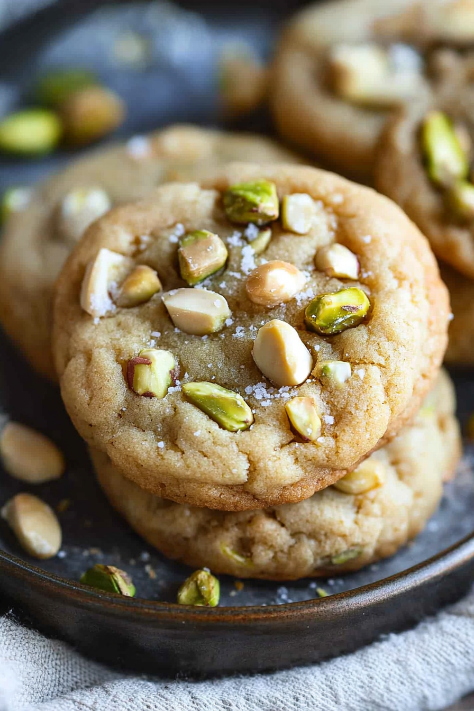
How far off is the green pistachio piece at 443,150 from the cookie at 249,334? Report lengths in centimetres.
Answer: 7.2 cm
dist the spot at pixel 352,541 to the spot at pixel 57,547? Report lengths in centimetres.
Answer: 6.2 cm
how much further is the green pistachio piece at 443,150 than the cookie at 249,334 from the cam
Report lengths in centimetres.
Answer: 3.7 cm
